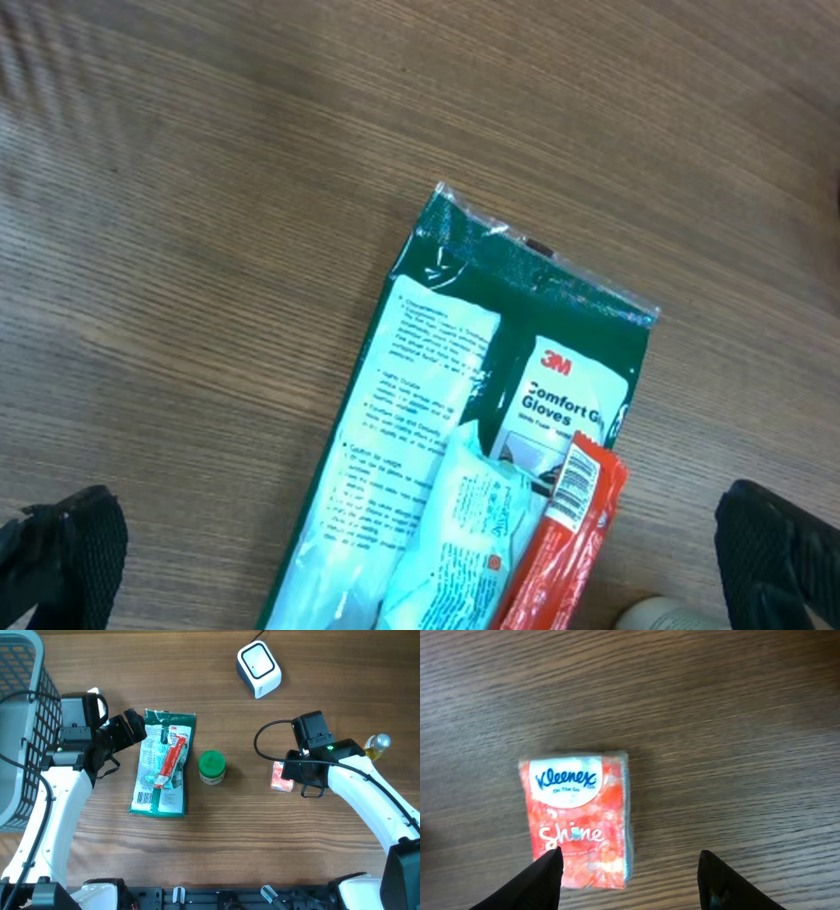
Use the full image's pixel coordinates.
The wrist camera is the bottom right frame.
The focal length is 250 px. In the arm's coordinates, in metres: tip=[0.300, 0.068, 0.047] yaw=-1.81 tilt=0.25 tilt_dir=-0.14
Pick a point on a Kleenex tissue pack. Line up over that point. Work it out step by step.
Kleenex tissue pack: pixel (576, 817)
Spot straight below the gripper: (631, 824)
Offset right in the image ≈ -0.028 m
Offset up in the image ≈ 0.005 m
Image right, in the arm's axes = (cos(yaw), sin(yaw)) = (cos(-1.81), sin(-1.81)) = (-0.237, -0.972)
Image up, in the arm's axes = (-sin(yaw), cos(yaw)) = (0.972, -0.237)
Move = offset right × image right + offset up × image up = -0.028 × (-0.237, -0.972) + 0.005 × (0.972, -0.237) = (0.011, 0.026) m
New position = tip + move = (0.300, 0.068) + (0.011, 0.026) = (0.311, 0.094) m
Length of the move = √(0.011² + 0.026²) = 0.028 m
Already lined up (within 0.02 m)? 0.028 ≥ 0.02, so no
